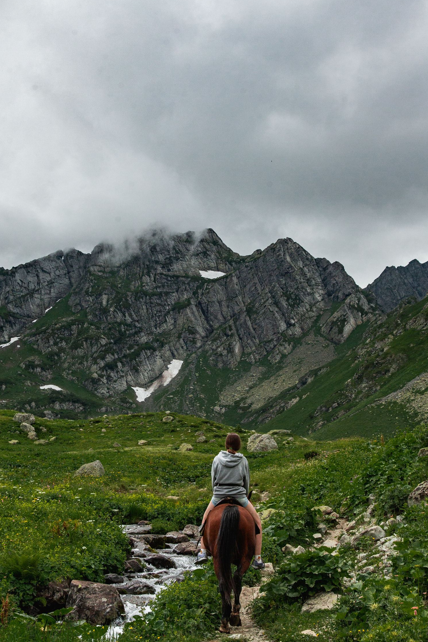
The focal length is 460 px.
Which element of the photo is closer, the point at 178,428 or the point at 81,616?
the point at 81,616

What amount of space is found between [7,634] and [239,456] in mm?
6345

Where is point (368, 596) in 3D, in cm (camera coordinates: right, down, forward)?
(279, 507, 843)

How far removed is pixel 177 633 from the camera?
10215 mm

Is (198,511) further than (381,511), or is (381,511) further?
(198,511)

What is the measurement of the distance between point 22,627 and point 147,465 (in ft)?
121

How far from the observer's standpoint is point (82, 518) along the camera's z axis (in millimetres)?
21293

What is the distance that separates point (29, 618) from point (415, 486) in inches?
489

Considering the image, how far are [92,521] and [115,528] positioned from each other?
1.54 meters

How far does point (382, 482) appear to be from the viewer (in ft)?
59.2

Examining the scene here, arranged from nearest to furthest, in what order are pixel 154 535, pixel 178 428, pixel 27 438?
1. pixel 154 535
2. pixel 27 438
3. pixel 178 428

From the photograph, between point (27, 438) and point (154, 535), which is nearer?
point (154, 535)

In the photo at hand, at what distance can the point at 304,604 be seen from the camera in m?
11.1

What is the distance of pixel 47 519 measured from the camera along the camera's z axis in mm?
19227

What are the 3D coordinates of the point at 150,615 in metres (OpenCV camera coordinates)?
(-1.60, 7.47, 11.26)

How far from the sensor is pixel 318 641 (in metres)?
8.79

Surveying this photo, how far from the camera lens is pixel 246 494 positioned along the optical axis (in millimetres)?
11880

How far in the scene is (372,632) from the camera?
704 centimetres

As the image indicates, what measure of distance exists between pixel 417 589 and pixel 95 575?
10657mm

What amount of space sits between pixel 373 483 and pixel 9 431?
55.5 metres

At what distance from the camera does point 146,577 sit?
16427mm

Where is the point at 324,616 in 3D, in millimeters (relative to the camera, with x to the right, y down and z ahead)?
(2395, 6513, 10039)

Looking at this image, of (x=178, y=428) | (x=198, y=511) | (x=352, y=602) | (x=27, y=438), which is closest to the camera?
(x=352, y=602)
